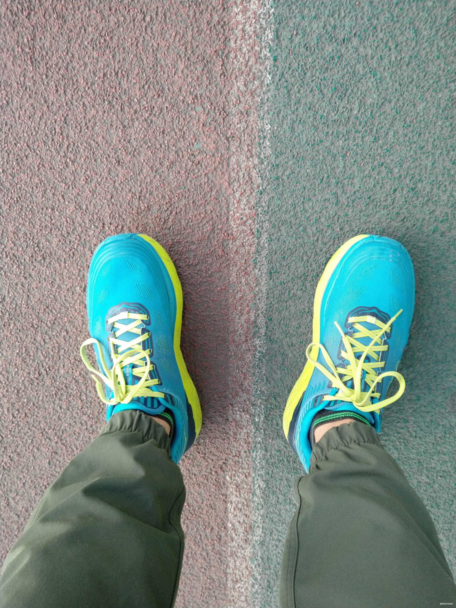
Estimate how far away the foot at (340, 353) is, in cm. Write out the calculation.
Edges: (369, 235), (306, 472)
True size parallel to the image plane ≈ 29.4 cm
Apparent size = sqrt((369 - 306)^2 + (472 - 235)^2) = 245 px
Focal length ≈ 470 px
Depth = focal length * true size / apparent size = 470 * 29.4 / 245 = 56.4 cm
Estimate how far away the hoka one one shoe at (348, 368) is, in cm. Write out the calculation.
Edges: (369, 235), (307, 471)
True size parallel to the image plane ≈ 29.4 cm
Apparent size = sqrt((369 - 307)^2 + (471 - 235)^2) = 244 px
Depth = focal length * true size / apparent size = 470 * 29.4 / 244 = 56.6 cm
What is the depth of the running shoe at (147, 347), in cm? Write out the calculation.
Edges: (136, 233), (172, 459)
True size parallel to the image plane ≈ 27.8 cm
Apparent size = sqrt((172 - 136)^2 + (459 - 233)^2) = 229 px
Depth = focal length * true size / apparent size = 470 * 27.8 / 229 = 57.1 cm
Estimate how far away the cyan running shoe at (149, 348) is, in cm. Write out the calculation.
Edges: (139, 233), (175, 462)
True size parallel to the image plane ≈ 28.1 cm
Apparent size = sqrt((175 - 139)^2 + (462 - 233)^2) = 232 px
Depth = focal length * true size / apparent size = 470 * 28.1 / 232 = 56.9 cm
